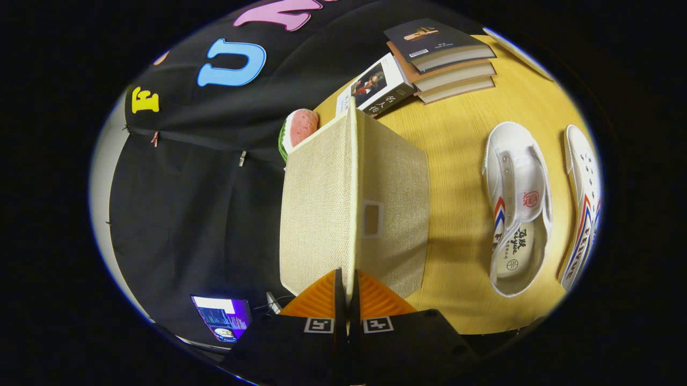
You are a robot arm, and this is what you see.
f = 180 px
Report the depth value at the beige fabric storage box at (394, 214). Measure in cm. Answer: 19.1
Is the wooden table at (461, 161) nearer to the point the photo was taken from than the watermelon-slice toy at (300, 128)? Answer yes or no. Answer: yes
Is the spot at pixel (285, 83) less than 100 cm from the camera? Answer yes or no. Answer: yes
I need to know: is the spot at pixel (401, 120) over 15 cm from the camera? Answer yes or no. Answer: yes
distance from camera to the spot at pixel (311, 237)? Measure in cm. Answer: 19.1
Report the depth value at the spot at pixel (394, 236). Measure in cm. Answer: 19.0
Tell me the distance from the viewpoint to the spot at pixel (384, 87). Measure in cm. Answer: 28.3
